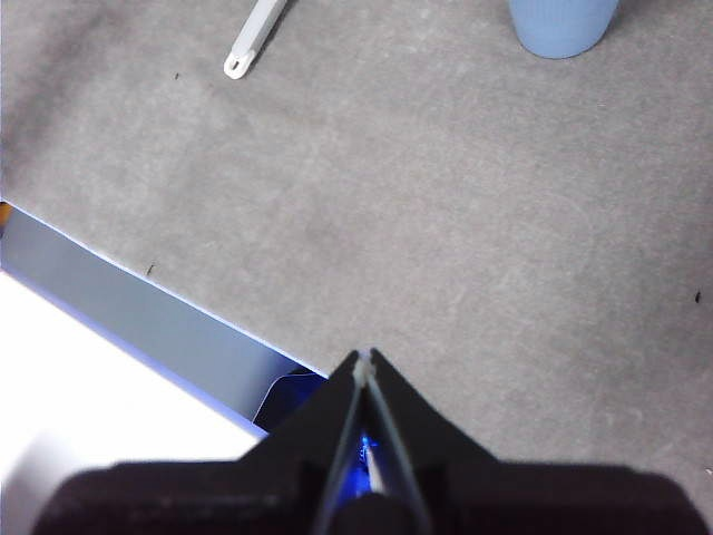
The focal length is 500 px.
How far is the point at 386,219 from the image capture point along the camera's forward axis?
0.327 m

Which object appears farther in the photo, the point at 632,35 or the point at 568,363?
the point at 632,35

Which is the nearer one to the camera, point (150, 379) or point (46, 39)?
point (150, 379)

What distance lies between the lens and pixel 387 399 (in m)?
0.101

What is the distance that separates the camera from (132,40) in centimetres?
43.3

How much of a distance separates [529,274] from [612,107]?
0.365ft

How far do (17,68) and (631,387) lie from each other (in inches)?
22.35

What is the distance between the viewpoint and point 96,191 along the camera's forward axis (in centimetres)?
40.6

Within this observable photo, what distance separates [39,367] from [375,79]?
330 mm

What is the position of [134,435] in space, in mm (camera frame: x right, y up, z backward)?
(-159, -117, -347)

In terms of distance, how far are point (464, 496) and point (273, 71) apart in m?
0.377

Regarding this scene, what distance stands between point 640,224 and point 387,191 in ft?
0.490

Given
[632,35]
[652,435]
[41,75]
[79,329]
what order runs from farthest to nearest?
[41,75] → [79,329] → [632,35] → [652,435]

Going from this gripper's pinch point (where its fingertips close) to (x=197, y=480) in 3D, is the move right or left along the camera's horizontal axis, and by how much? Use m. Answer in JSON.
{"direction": "left", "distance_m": 0.018}

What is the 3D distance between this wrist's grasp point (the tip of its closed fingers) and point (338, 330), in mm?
187

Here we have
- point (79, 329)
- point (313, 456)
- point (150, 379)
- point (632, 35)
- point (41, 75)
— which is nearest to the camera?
point (313, 456)

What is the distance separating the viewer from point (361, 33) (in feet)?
1.194

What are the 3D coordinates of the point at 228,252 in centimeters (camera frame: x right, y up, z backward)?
(-9.7, 1.0, -35.6)

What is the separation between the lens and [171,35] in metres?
0.420

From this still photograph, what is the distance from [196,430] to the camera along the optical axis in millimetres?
335

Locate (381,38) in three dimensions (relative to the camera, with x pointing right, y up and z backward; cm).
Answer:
(1.1, 16.2, -35.8)

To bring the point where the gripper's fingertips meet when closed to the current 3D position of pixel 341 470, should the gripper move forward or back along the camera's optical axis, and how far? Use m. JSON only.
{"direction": "back", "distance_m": 0.042}

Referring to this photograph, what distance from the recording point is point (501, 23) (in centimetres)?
33.3

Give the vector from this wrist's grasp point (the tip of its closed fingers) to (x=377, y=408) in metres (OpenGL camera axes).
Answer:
(0.003, -0.003, 0.031)

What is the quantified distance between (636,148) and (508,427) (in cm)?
17.4

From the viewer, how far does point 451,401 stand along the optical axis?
289 millimetres

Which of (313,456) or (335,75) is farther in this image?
(335,75)
